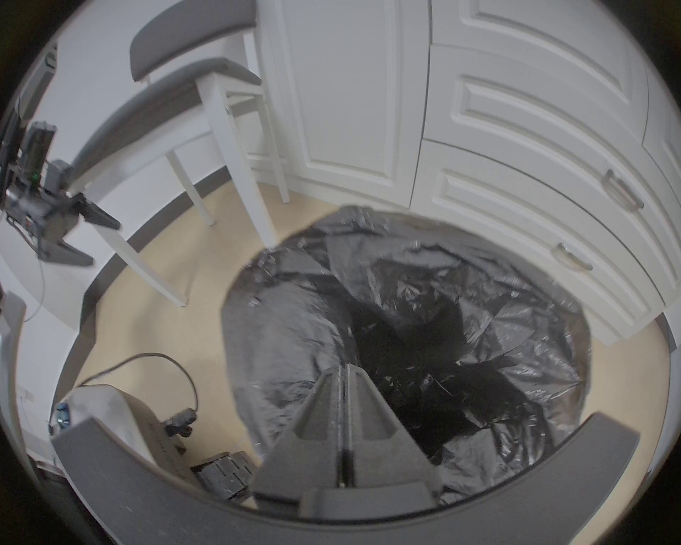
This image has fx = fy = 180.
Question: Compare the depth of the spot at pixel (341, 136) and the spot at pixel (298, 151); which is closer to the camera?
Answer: spot at pixel (341, 136)

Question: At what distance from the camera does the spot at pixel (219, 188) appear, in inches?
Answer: 33.8

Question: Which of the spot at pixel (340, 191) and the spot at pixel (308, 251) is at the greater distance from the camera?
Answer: spot at pixel (340, 191)

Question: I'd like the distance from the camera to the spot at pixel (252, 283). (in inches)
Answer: 5.2

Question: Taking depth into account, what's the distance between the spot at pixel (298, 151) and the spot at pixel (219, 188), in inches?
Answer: 25.6

